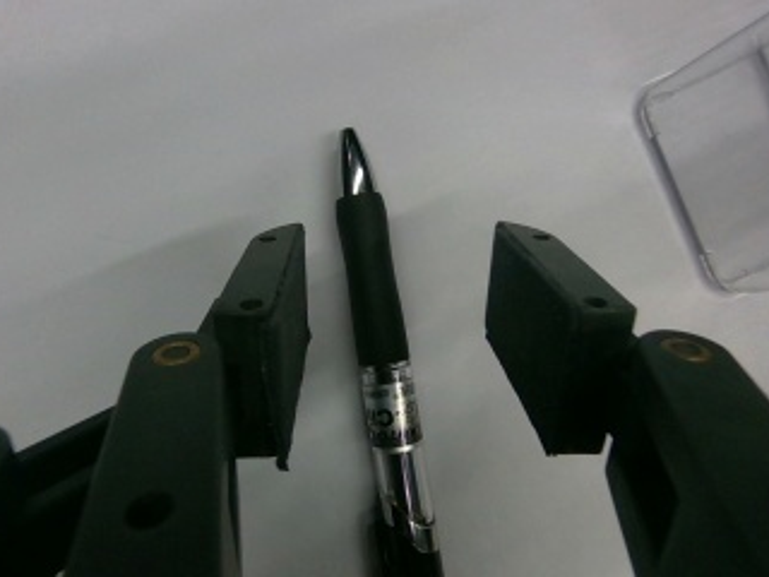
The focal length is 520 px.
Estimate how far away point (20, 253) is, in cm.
11.7
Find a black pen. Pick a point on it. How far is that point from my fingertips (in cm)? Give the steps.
Where the fingertips would meet: pixel (410, 318), depth ≈ 11.2 cm
Black pen: pixel (407, 534), depth ≈ 11.6 cm
Forward = object depth − fingertip depth = 11.6 − 11.2 = 0.4 cm
Right of the fingertips ≈ 0.0 cm
Down from the fingertips ≈ 4.9 cm
Total distance = √(forward² + right² + down²) = √(0.4² + 0.0² + 4.9²) = 4.9 cm
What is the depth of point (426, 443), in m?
0.128
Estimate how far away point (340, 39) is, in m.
0.131
